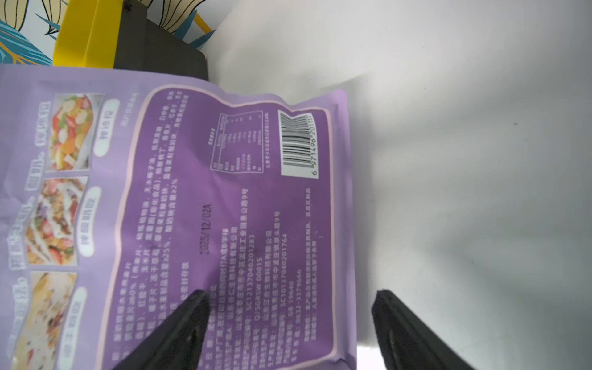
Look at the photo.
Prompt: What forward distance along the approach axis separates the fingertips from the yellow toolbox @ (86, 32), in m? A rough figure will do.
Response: 0.24 m forward.

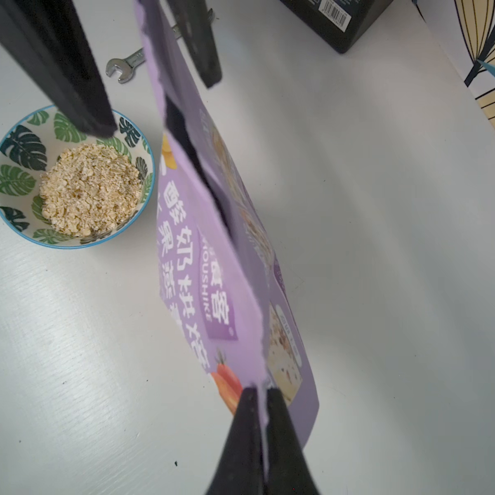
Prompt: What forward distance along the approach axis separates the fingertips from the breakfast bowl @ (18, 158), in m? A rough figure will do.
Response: 0.17 m forward.

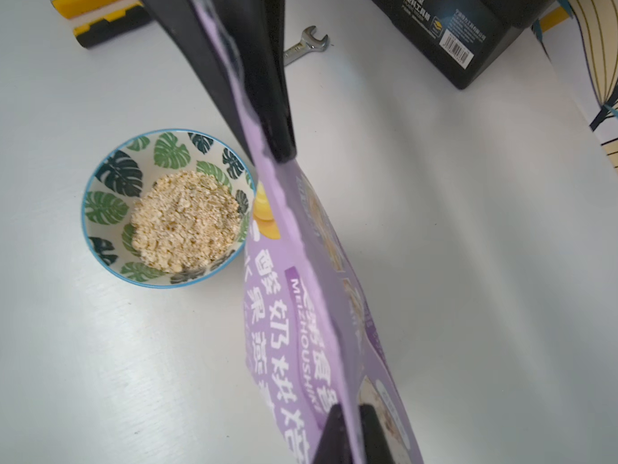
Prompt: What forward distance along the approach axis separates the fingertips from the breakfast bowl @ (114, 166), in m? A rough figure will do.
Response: 0.17 m forward.

